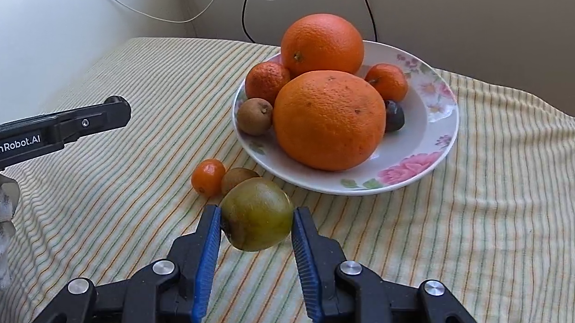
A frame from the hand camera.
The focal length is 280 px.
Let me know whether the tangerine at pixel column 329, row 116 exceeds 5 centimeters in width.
Yes.
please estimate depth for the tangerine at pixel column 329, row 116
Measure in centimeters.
15.2
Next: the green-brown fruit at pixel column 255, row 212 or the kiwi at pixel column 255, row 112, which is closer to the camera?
green-brown fruit
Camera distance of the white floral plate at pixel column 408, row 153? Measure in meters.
0.171
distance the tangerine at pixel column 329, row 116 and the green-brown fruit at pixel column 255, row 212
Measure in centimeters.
7.2
